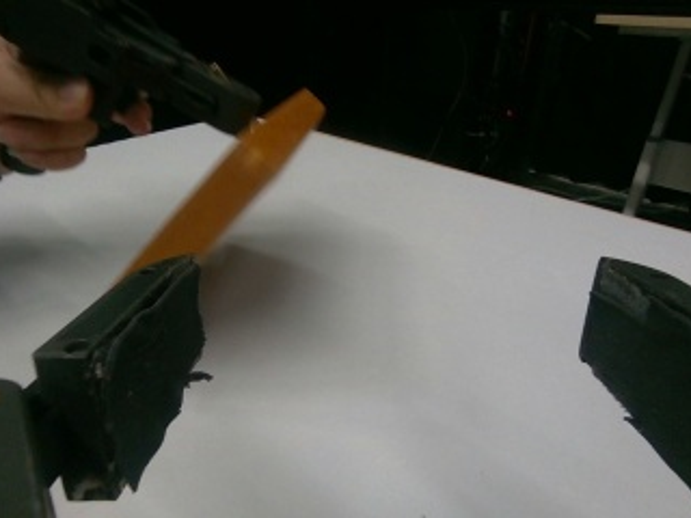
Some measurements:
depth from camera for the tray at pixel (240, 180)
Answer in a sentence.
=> It's about 20.7 centimetres away.
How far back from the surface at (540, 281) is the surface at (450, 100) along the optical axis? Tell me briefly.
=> 118.9 centimetres, approximately.
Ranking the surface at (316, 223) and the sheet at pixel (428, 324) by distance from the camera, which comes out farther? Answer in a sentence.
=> I'd go with the surface at (316, 223).
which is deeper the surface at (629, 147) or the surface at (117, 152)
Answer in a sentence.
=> The surface at (629, 147) is more distant.
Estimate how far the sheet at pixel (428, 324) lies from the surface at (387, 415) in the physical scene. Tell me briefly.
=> Best guess: 7.6 centimetres.
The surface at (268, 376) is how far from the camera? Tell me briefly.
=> Estimated at 24.8 centimetres.
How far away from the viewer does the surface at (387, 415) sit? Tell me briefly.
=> Roughly 22.7 centimetres from the viewpoint.
